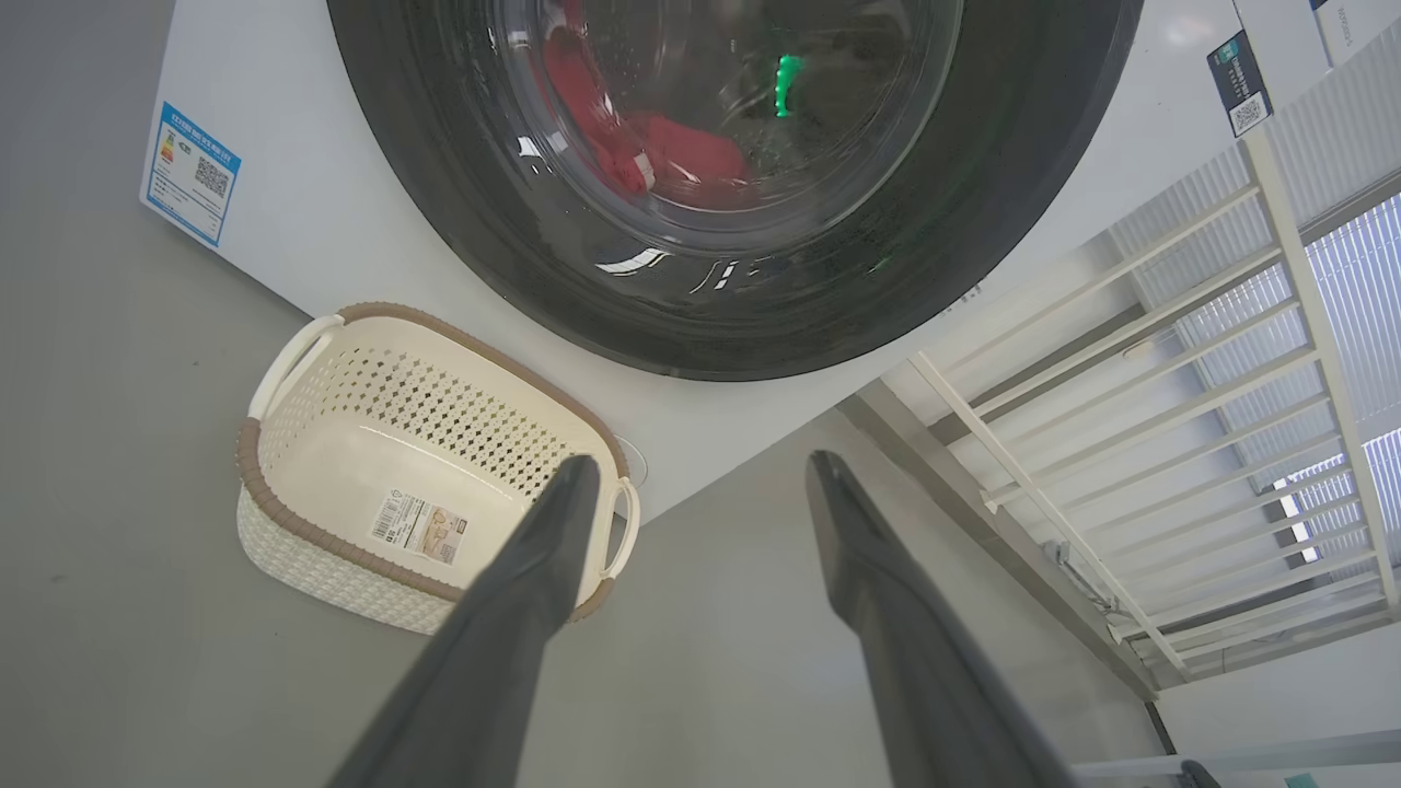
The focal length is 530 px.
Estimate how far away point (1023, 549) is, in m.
1.585
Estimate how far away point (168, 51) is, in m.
0.368
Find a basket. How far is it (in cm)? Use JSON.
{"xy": [410, 436], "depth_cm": 53.0}
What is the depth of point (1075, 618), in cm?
165.1
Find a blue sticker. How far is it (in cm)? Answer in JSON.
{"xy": [192, 162], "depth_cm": 42.1}
